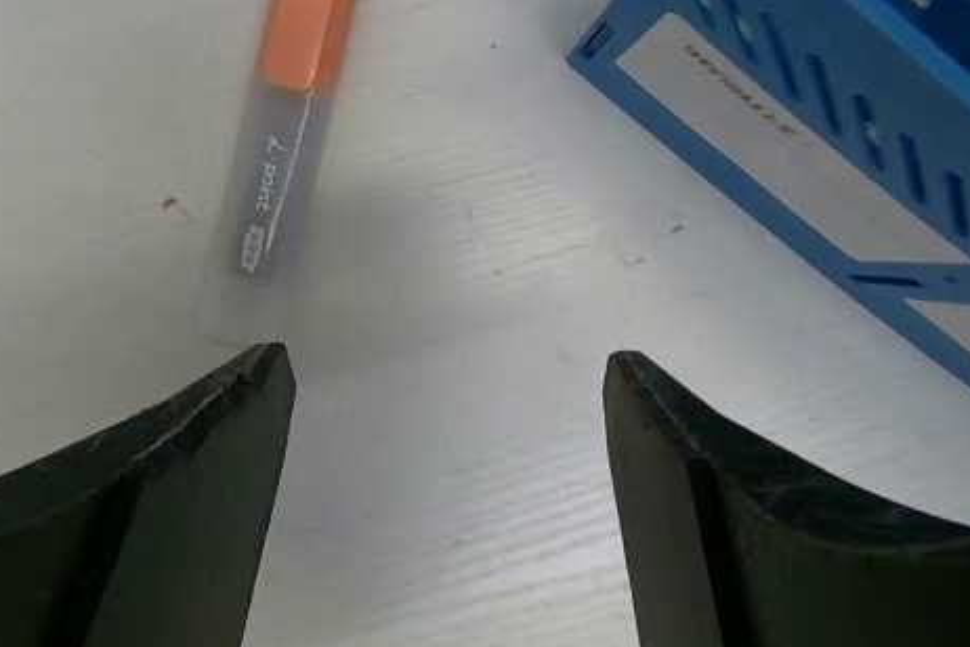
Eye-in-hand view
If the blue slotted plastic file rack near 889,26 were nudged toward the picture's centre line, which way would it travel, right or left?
left
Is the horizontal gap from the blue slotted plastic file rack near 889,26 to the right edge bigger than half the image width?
no
